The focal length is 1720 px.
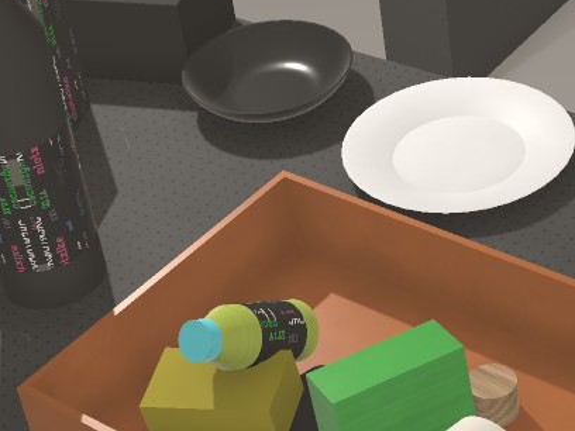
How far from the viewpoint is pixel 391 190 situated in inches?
57.71

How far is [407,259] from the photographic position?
1.349 m

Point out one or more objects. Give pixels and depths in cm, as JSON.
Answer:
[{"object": "block", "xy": [221, 402], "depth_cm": 123.1}, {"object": "cylinder", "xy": [495, 393], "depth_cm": 122.3}]

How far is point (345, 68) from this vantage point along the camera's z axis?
5.257 ft

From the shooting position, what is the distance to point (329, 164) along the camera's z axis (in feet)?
5.025

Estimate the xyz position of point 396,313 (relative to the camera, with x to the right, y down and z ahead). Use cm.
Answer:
(8.6, 7.7, 135.2)

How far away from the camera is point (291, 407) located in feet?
4.113

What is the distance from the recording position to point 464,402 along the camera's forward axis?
1206 millimetres

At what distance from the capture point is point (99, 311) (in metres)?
1.411

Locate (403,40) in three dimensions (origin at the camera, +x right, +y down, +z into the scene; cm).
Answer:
(19.1, -28.8, 282.8)

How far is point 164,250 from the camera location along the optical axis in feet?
4.806
